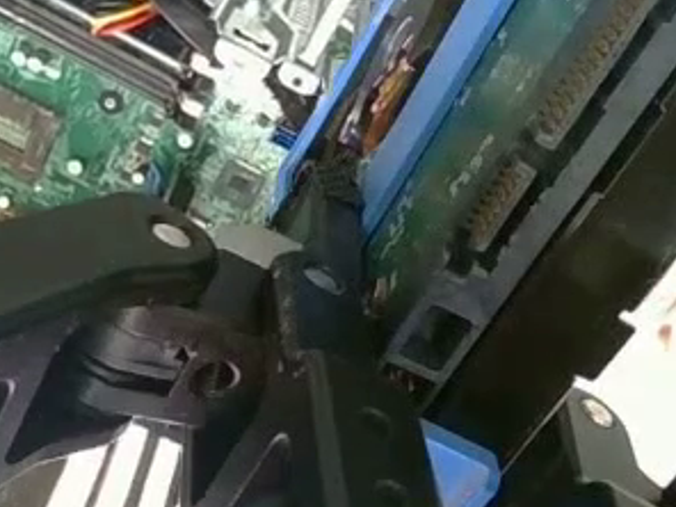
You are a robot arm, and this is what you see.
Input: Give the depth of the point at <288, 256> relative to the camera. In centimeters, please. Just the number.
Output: 12.1
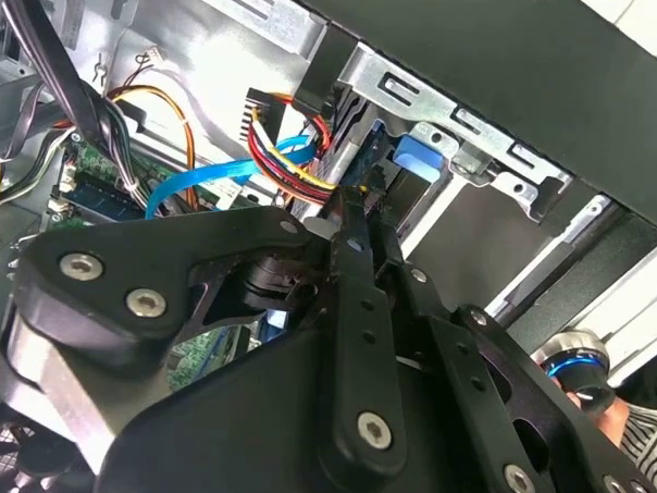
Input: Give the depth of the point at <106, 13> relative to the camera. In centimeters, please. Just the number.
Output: 21.4
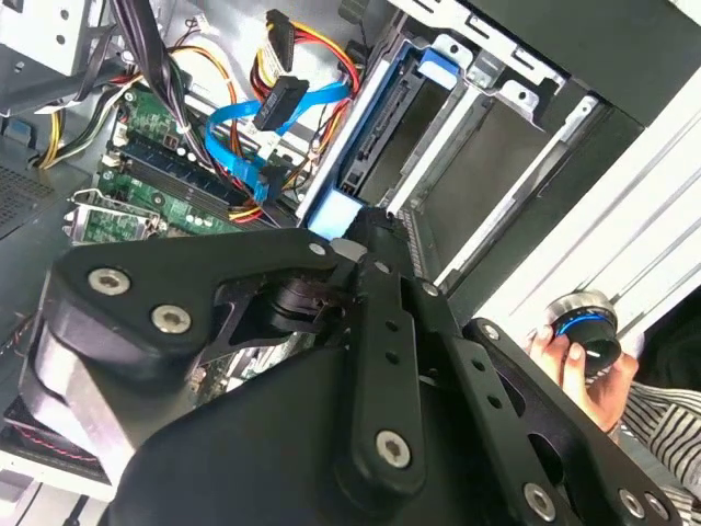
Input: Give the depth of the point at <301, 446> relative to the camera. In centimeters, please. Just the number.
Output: 6.5
